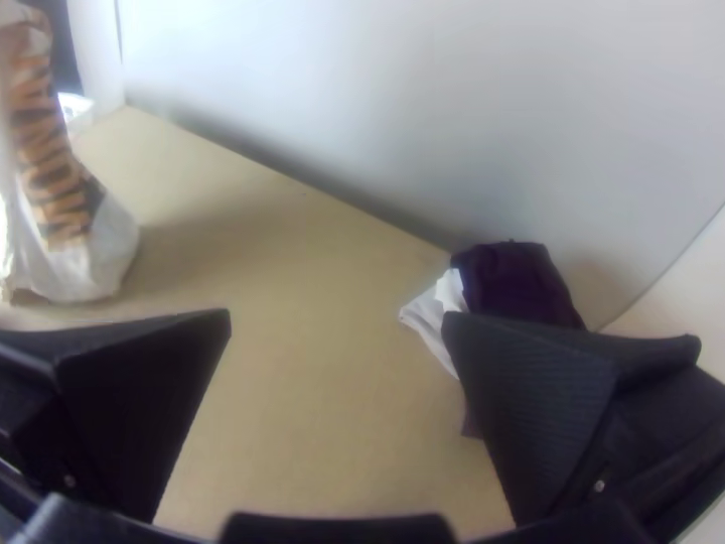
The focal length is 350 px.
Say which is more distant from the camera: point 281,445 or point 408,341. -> Point 408,341.
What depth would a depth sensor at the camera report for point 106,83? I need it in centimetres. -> Approx. 104.4 cm.
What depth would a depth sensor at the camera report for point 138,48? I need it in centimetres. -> Approx. 82.9 cm.
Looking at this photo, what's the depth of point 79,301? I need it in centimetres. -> Approx. 40.5 cm.
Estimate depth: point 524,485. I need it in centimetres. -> Approx. 6.6 cm.
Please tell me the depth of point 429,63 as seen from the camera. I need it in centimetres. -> Approx. 56.0 cm.
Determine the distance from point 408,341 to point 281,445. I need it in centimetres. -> Approx. 23.6 cm.
